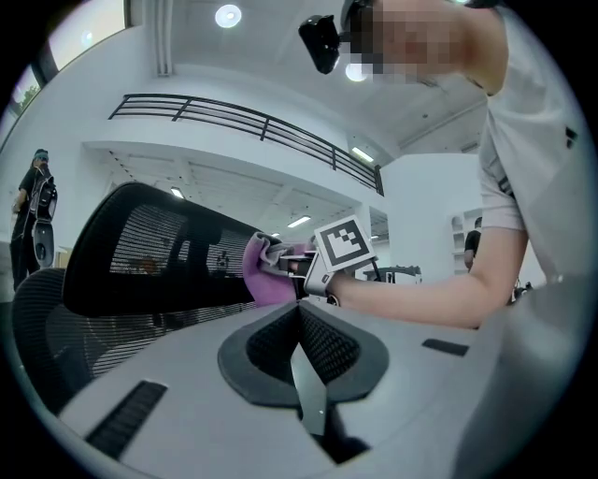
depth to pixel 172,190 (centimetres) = 201.1
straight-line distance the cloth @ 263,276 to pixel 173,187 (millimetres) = 3044
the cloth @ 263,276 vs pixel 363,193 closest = cloth @ 263,276
